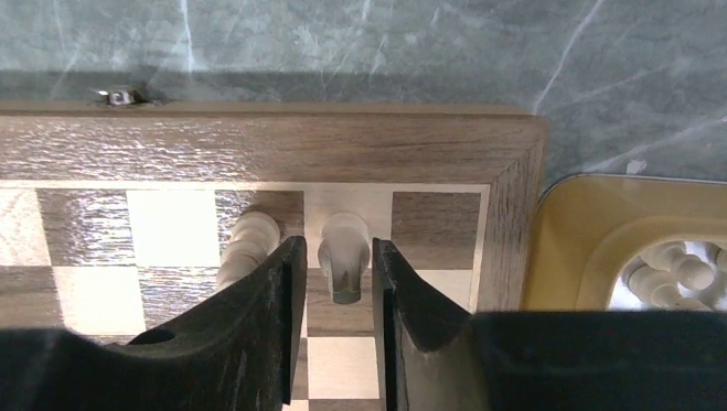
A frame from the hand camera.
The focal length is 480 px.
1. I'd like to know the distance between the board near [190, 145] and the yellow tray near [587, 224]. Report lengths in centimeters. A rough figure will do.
I'd say 14 cm.
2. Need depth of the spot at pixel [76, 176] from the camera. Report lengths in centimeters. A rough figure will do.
16 cm from the camera.
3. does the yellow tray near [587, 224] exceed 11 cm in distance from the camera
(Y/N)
Y.
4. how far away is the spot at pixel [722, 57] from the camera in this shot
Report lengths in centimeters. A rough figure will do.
Maybe 18 cm.
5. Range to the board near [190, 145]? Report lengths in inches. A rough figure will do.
6 in, roughly.
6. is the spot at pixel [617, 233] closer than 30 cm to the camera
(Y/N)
Y.
